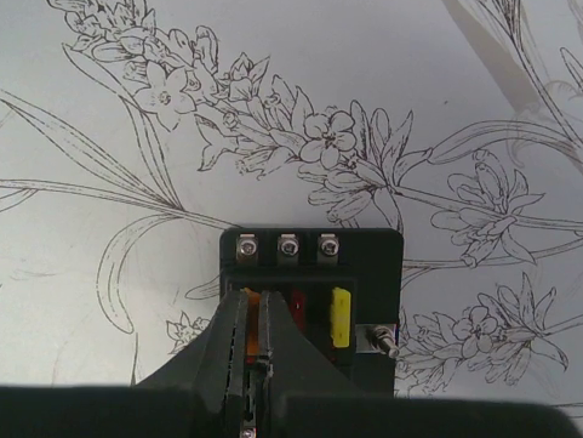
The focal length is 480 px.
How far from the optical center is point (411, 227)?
7.54 inches

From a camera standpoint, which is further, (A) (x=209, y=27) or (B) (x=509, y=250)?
(B) (x=509, y=250)

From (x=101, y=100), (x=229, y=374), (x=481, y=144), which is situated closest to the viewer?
(x=229, y=374)

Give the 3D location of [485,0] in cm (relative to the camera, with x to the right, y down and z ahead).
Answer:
(7.2, -8.1, 18.7)

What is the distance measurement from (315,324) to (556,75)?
0.136 metres

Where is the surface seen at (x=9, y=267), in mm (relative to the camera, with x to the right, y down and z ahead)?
(-104, 18, 167)

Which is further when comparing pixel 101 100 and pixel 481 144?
pixel 481 144

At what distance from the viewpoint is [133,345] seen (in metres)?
0.178

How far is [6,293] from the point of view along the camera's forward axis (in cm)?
16.8

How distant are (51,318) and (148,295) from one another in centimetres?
3.7

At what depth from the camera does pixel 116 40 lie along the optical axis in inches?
6.54

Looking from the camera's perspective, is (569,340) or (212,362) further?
(569,340)

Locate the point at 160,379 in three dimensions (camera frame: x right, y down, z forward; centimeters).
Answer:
(-2.2, 2.7, 7.8)

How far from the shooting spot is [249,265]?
17.3cm

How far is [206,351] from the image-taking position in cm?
9.2

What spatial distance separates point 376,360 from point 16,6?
0.183 meters

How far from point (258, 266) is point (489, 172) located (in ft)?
0.325

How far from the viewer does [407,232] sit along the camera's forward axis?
0.628 feet

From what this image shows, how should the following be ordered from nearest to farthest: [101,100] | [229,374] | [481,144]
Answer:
[229,374] < [101,100] < [481,144]

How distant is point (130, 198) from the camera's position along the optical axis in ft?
0.564

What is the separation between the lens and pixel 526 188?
0.198 m

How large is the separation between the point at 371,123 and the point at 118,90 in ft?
0.307

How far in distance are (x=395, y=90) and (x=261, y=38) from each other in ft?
0.176
